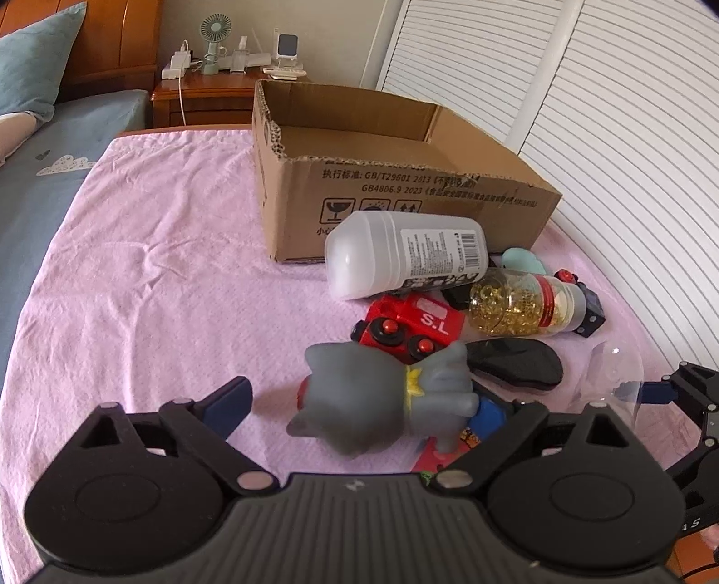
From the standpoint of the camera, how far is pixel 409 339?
0.167 m

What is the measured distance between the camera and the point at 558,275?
260 mm

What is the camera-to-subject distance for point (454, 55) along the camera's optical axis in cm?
78.2

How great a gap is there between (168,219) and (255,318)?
0.117 meters

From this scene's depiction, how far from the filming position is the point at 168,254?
0.652ft

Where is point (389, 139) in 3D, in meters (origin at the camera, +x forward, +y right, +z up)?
(0.412, 0.040, 0.201)

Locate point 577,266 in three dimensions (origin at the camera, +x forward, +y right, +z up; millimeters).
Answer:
(334, 254, 32)

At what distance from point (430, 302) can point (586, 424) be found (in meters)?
0.122

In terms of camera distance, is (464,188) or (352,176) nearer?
(352,176)

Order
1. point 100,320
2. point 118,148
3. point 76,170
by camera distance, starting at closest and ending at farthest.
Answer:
point 100,320, point 118,148, point 76,170

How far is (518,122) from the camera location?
612mm

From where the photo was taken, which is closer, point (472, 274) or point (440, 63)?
point (472, 274)

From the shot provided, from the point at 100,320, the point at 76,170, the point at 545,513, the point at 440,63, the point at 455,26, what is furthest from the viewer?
the point at 440,63

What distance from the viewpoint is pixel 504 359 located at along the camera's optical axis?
0.192 m

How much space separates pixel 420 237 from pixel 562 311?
4.78 inches

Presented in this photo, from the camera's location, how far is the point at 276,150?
17.0 centimetres

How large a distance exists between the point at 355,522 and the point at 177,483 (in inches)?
1.41

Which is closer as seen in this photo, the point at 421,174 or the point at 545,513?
the point at 545,513

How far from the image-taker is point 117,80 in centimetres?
64.3

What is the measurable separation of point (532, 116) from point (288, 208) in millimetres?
648

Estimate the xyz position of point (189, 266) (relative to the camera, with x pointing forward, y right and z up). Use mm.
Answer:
(197, -109, 17)

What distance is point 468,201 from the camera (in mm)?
227

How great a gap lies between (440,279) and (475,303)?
0.171 feet
